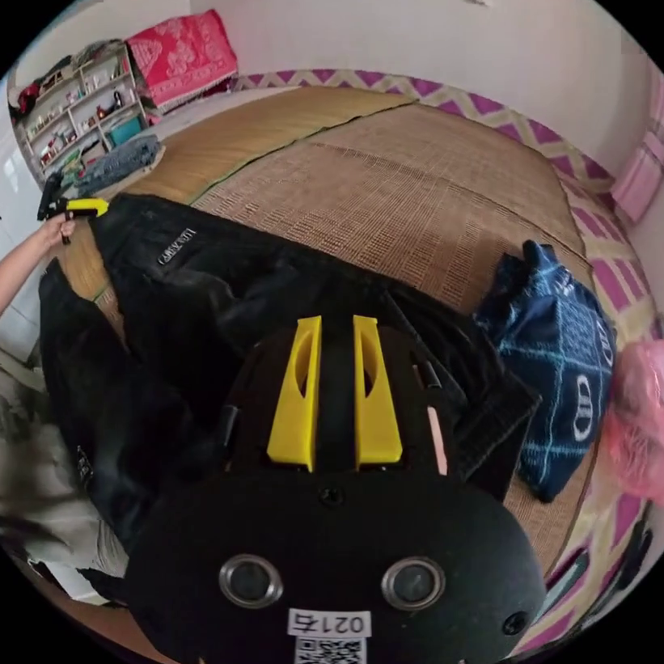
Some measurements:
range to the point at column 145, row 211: 47.9 cm
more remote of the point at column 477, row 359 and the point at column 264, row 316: the point at column 264, row 316
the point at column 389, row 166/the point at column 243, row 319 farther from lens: the point at column 389, row 166
